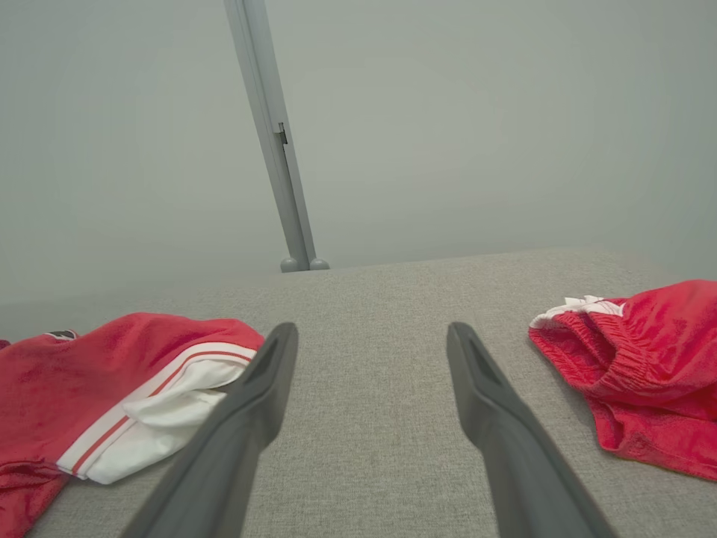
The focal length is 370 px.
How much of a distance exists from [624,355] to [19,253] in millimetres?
1102

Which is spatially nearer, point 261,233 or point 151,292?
point 151,292

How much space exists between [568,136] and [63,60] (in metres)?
0.870

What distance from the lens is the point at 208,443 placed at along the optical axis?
6.6cm

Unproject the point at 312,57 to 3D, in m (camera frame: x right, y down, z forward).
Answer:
(-0.074, -0.335, 0.611)

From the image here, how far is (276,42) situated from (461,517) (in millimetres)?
670

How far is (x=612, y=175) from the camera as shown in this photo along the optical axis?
0.657 m

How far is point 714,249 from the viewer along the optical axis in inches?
27.66

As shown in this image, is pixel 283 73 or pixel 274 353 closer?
pixel 274 353

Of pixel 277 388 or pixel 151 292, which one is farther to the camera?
pixel 151 292

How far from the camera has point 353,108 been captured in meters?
0.640

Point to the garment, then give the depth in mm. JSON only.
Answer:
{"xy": [36, 397], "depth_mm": 219}

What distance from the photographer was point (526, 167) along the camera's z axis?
0.663 meters

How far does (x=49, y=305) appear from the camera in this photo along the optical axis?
0.485m

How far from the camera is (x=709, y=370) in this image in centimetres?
19.6

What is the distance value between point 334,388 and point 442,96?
21.04 inches

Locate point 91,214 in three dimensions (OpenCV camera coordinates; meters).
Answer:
(-0.552, -0.111, 0.766)

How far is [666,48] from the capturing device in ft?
1.853
